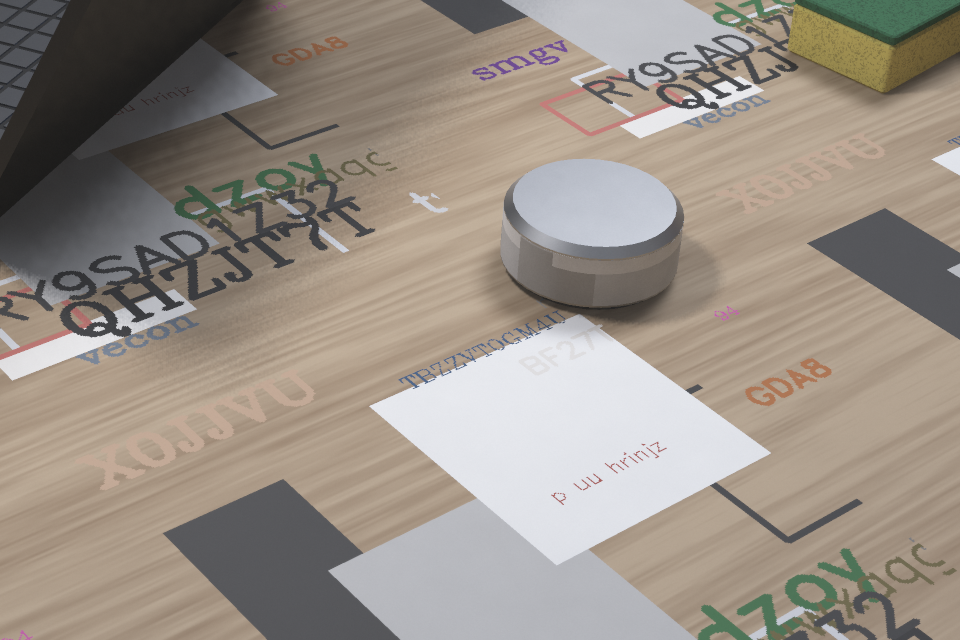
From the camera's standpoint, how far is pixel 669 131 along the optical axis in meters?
1.09

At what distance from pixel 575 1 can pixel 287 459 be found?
45.4 centimetres

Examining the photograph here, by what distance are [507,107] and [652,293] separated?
190 mm

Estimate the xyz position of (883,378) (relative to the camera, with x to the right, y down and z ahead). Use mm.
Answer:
(181, 26, 919)

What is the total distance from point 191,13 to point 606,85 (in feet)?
0.75

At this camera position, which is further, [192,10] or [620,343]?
[192,10]

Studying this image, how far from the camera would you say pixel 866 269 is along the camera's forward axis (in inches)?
38.99

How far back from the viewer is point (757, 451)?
871 millimetres

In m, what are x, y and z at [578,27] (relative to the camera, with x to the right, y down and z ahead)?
(0.057, -0.168, 1.179)

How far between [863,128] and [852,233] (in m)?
0.11

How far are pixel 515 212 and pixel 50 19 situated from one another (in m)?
0.33

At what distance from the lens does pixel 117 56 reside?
3.218 feet

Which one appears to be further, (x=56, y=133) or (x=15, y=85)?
(x=15, y=85)

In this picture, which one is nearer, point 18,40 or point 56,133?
point 56,133

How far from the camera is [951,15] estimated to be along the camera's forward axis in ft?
3.78

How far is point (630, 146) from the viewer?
1.07 metres

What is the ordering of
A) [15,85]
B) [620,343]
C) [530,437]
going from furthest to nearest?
[15,85] → [620,343] → [530,437]

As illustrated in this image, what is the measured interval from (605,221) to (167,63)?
293mm

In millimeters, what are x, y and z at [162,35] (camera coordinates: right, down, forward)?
(-162, -145, 1045)

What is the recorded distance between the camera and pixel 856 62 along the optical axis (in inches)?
44.75

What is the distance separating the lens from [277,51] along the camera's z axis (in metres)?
1.14

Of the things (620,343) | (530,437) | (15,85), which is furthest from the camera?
(15,85)

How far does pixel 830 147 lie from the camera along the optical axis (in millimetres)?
1084
